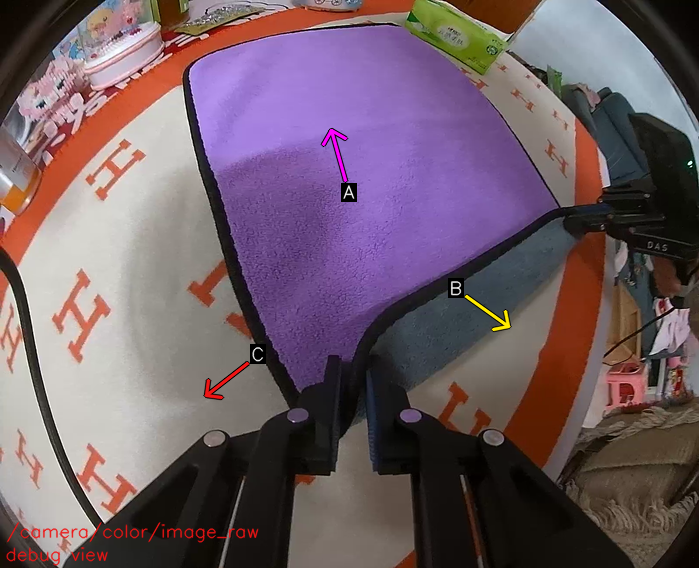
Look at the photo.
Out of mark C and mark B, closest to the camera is mark C.
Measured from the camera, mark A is 6 in away.
